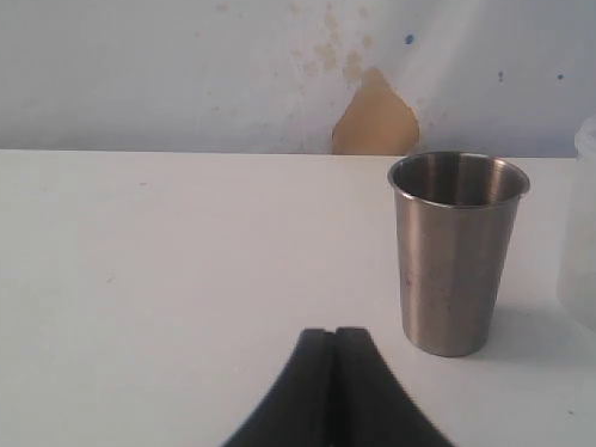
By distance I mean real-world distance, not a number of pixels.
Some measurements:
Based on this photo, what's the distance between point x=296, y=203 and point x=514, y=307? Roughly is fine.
25 cm
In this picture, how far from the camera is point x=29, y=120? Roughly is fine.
76 cm
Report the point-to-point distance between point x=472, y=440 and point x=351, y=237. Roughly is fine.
24 cm
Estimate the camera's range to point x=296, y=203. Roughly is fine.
62 cm
